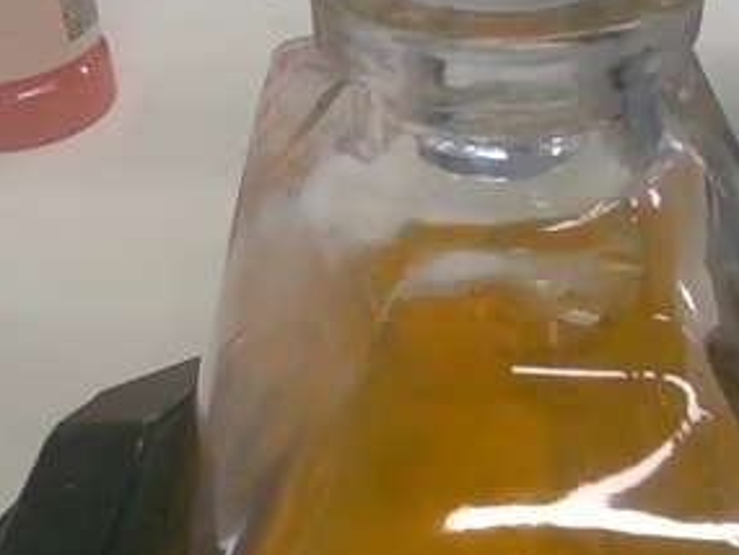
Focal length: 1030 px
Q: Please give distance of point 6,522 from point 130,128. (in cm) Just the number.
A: 27.8
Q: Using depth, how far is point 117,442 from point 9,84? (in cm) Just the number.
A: 26.5
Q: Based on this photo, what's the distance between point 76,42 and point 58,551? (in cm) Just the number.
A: 28.2
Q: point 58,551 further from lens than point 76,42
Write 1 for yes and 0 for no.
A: 0
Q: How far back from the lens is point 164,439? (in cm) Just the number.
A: 7.6
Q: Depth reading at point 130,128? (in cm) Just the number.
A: 33.4
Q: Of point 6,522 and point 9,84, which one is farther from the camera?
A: point 9,84
